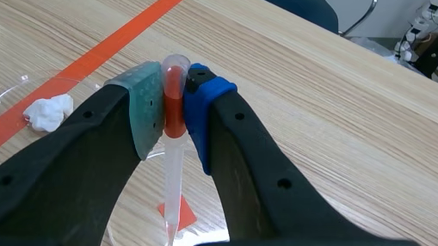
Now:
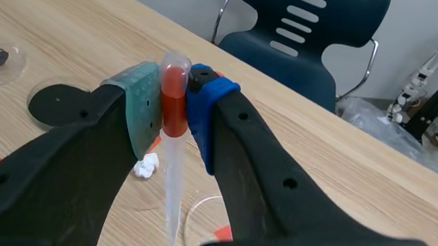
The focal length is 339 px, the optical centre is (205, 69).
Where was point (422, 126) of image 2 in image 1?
[432, 64]
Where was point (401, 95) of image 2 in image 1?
[410, 31]
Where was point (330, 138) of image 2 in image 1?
[335, 66]
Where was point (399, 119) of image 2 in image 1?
[408, 57]
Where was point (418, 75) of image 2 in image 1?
[429, 6]
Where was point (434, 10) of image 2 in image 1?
out of view
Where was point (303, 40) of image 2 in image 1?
out of view
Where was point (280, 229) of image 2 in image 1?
on the gripper
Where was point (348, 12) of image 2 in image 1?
out of view
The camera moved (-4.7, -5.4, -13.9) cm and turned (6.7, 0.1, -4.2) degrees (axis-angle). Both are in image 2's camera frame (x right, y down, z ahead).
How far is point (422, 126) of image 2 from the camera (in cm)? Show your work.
In image 1: (432, 64)
Lens distortion: small
With the camera's turn undone = (432, 64) rotated by (-6.7, -0.1, 4.2) degrees = (431, 121)
Disparity in x = 431 - 422 = 9 px, too small to triangulate
Depth by eye: about 166.6 cm
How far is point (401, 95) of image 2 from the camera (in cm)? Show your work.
In image 1: (410, 31)
Lens distortion: small
With the camera's turn undone = (410, 31) rotated by (-6.7, -0.1, 4.2) degrees = (409, 86)
Disparity in y = 86 - 95 = -9 px, too small to triangulate
Depth by eye: about 165.0 cm
